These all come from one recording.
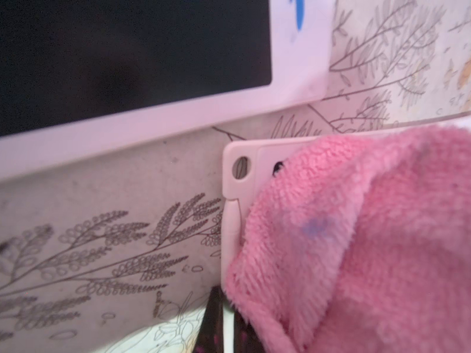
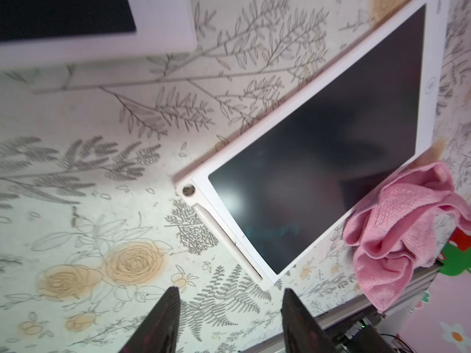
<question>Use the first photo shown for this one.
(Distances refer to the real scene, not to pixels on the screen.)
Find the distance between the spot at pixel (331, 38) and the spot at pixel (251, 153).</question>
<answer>Around 4.4cm</answer>
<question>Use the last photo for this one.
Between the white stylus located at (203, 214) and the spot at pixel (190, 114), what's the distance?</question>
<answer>Around 6.6cm</answer>
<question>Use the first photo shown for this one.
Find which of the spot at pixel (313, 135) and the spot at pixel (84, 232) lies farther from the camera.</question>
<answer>The spot at pixel (313, 135)</answer>
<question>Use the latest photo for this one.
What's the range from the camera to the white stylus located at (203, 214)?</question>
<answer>Around 14.5cm</answer>
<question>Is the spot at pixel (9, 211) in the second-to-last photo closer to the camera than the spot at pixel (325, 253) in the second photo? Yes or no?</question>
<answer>Yes</answer>
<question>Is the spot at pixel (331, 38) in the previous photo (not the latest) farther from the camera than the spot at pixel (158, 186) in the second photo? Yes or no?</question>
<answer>No</answer>
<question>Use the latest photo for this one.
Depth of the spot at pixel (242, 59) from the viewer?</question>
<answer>Around 11.7cm</answer>
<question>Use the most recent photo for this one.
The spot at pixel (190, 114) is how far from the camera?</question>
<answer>Around 11.8cm</answer>
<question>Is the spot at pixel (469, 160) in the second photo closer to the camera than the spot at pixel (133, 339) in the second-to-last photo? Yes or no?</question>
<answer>No</answer>
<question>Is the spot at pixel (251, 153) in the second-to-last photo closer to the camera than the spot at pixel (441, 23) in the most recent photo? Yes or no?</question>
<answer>Yes</answer>
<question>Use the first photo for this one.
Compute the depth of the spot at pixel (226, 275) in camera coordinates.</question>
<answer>Around 7.7cm</answer>
